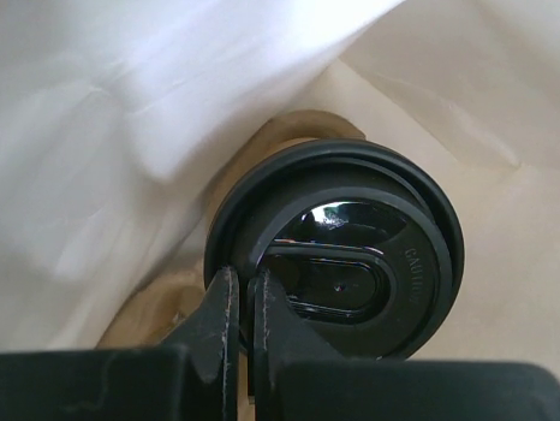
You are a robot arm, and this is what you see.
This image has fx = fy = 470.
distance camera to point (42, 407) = 1.2 in
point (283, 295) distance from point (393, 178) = 2.4 in
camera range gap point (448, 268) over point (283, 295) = 1.5 in
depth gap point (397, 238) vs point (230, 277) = 0.8 in
